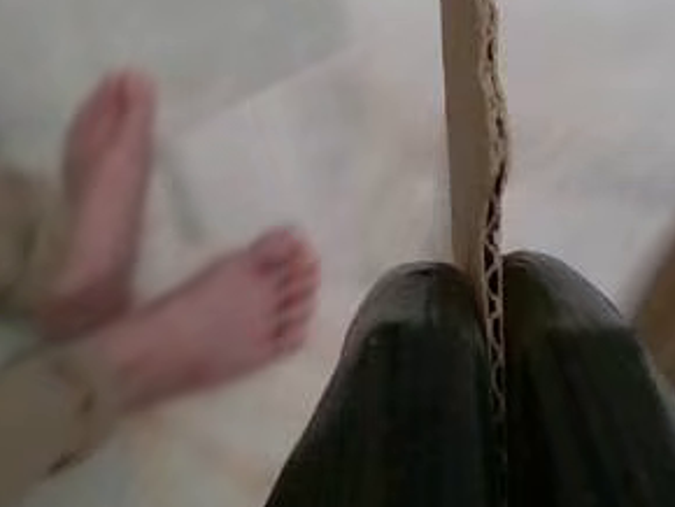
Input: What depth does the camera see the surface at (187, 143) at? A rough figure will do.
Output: Roughly 32 inches
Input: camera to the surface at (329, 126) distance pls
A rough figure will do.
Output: Roughly 30 inches
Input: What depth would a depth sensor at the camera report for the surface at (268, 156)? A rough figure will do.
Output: Roughly 31 inches
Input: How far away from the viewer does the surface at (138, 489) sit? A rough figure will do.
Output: Roughly 33 inches
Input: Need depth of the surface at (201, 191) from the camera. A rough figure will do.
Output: Roughly 32 inches
